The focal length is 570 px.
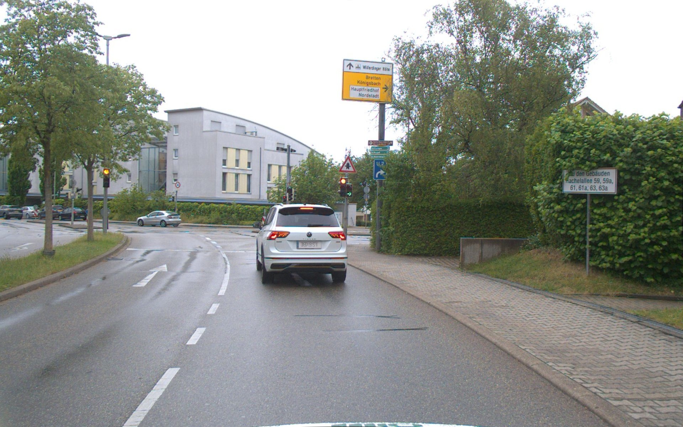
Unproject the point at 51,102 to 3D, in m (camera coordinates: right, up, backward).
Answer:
(-6.76, 2.34, -13.14)

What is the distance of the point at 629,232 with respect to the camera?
10170 mm

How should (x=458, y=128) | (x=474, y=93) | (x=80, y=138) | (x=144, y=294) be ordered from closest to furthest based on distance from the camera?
1. (x=144, y=294)
2. (x=80, y=138)
3. (x=474, y=93)
4. (x=458, y=128)

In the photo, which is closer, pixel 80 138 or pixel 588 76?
pixel 80 138

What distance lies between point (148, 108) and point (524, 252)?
15.9 m

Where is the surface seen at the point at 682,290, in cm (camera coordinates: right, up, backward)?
(584, -134, -999)

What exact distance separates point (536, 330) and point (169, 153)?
68.0m

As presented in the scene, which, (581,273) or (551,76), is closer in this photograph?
(581,273)

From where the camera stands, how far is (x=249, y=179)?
70.7 m

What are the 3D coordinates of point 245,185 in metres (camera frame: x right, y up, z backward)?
(-12.35, 2.87, -69.59)

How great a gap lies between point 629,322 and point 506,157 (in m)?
10.6

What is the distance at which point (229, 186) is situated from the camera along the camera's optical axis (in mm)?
67401

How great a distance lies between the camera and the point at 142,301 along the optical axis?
9.77 metres

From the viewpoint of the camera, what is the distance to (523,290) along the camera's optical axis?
35.1 feet

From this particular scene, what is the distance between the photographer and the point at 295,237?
11.4m

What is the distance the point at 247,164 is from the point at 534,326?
64226mm

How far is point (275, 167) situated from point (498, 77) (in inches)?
2274

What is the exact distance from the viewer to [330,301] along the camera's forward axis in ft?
32.6

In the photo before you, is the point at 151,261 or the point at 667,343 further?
the point at 151,261

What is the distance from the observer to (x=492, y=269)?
522 inches

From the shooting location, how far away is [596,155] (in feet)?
34.5

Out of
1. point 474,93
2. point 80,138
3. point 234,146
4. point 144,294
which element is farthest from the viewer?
point 234,146

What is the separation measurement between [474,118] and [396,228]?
4553 millimetres
